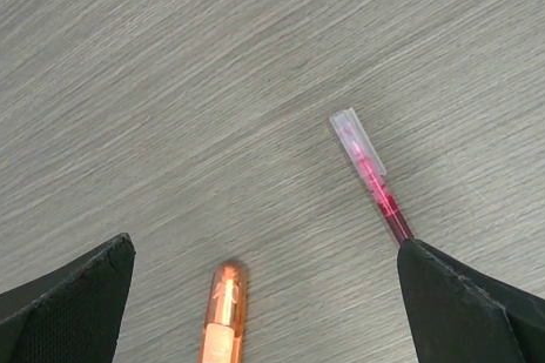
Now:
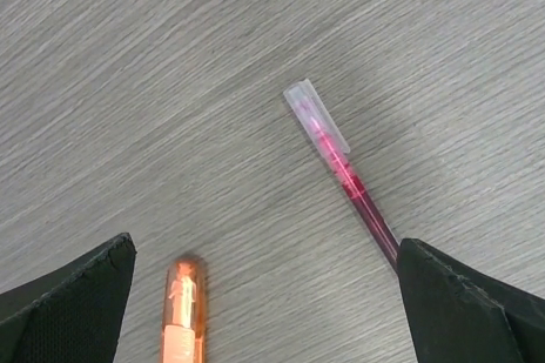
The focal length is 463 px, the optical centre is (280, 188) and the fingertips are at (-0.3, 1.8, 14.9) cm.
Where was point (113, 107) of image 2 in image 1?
[176, 124]
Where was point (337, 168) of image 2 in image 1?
[374, 188]
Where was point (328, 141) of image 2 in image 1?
[367, 163]
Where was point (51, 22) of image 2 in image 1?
[129, 49]
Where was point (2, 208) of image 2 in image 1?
[70, 208]
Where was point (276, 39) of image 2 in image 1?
[325, 72]
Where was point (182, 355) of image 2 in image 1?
[220, 352]
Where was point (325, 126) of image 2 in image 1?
[365, 149]
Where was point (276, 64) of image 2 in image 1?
[324, 93]
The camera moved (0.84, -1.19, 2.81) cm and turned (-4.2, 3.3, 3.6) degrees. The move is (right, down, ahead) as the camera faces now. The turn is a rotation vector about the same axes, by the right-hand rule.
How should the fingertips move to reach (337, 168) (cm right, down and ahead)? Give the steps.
In image 1: (374, 188)
Lens distortion: small
Corrected for the turn = (374, 188) rotated by (4.2, -3.3, -3.6) degrees = (346, 149)
Parallax in y = 149 − 168 = -19 px
Pixels from centre = 149 − 188 = -39 px
Depth = (focal length × move down − pixels from centre × move ahead) ÷ parallax = (463 × (-1.19) − (-39) × 2.81) ÷ (-19) = (-550.97 − (-109.59)) ÷ (-19) = -441.38 ÷ (-19) = 23.2 cm
Right of the camera = (x − centre x) × depth ÷ focal length = (337 − 280) × 23.2 ÷ 463 = 2.9 cm
Down from the camera = (y − centre y) × depth ÷ focal length = (168 − 188) × 23.2 ÷ 463 = -1.0 cm
From the fingertips = (right, down, depth) − fingertips = (2.9, -1.0, 23.2) − (-0.3, 1.8, 14.9) = (3.2, -2.8, 8.3) cm
If I closed now, would that point be between the fingertips? no
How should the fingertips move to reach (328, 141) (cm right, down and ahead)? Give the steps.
In image 1: (367, 163)
Lens distortion: small
Corrected for the turn = (367, 163) rotated by (4.2, -3.3, -3.6) degrees = (337, 125)
Parallax in y = 125 − 141 = -16 px
Pixels from centre = 125 − 188 = -63 px
Depth = (focal length × move down − pixels from centre × move ahead) ÷ parallax = (463 × (-1.19) − (-63) × 2.81) ÷ (-16) = (-550.97 − (-177.03)) ÷ (-16) = -373.94 ÷ (-16) = 23.4 cm
Right of the camera = (x − centre x) × depth ÷ focal length = (328 − 280) × 23.4 ÷ 463 = 2.4 cm
Down from the camera = (y − centre y) × depth ÷ focal length = (141 − 188) × 23.4 ÷ 463 = -2.4 cm
From the fingertips = (right, down, depth) − fingertips = (2.4, -2.4, 23.4) − (-0.3, 1.8, 14.9) = (2.7, -4.2, 8.5) cm
If I closed now, would that point be between the fingertips? no
